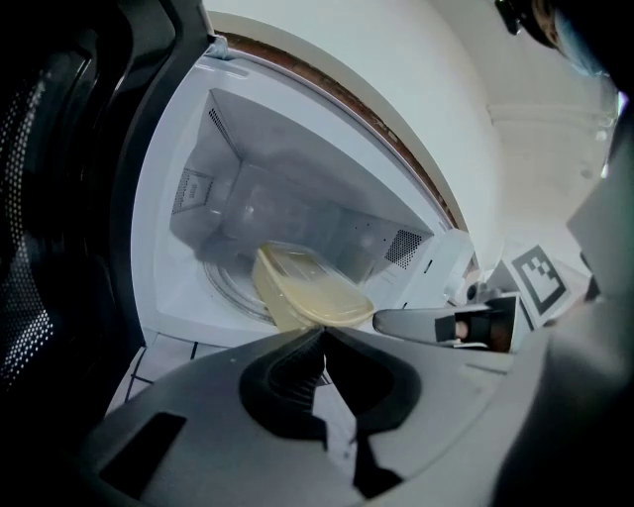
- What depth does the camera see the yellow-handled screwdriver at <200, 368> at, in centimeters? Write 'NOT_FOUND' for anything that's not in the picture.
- NOT_FOUND
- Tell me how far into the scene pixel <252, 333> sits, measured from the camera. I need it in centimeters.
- About 13.3 centimetres from the camera.
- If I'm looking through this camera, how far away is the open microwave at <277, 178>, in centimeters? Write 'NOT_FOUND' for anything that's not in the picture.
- Around 32.3 centimetres.
